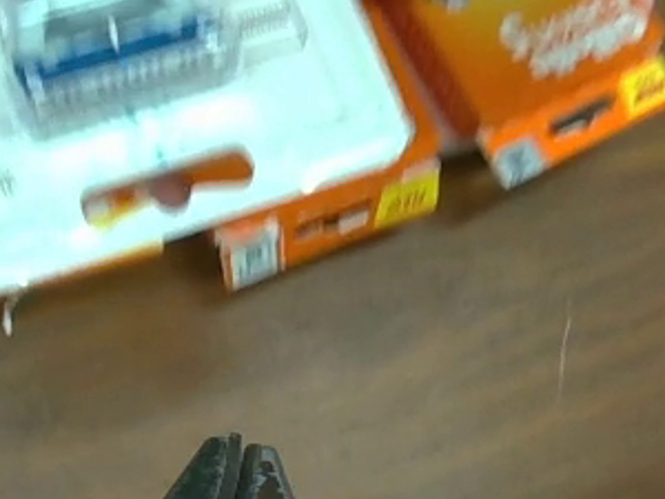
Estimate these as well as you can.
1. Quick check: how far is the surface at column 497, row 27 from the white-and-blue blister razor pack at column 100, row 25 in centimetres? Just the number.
23.8
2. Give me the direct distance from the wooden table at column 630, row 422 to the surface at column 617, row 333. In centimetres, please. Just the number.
4.1
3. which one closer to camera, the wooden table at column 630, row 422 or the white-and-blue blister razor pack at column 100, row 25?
white-and-blue blister razor pack
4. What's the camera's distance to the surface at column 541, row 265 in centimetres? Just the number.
40.8
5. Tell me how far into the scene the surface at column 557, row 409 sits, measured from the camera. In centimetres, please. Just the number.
38.8
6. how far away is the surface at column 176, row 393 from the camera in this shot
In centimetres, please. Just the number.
35.7
